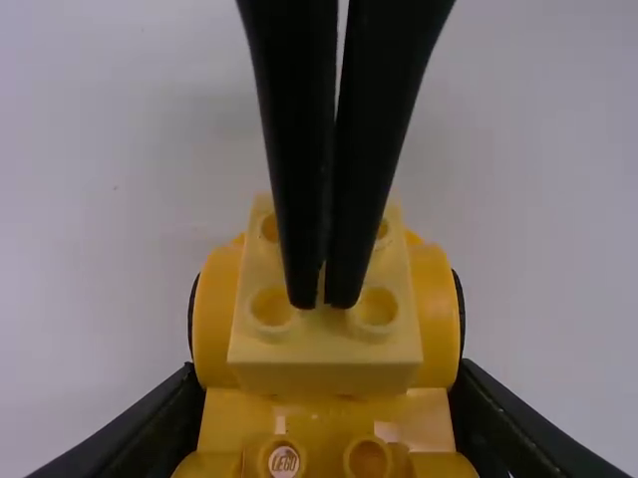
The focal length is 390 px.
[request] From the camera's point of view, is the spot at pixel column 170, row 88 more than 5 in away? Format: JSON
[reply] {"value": true}
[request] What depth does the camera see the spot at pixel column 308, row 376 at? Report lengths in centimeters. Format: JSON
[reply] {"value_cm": 6.7}
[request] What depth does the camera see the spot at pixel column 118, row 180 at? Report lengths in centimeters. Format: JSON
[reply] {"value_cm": 14.3}
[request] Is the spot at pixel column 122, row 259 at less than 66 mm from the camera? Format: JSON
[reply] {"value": false}
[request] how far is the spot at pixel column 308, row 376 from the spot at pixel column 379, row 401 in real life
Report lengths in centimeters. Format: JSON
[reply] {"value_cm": 1.8}
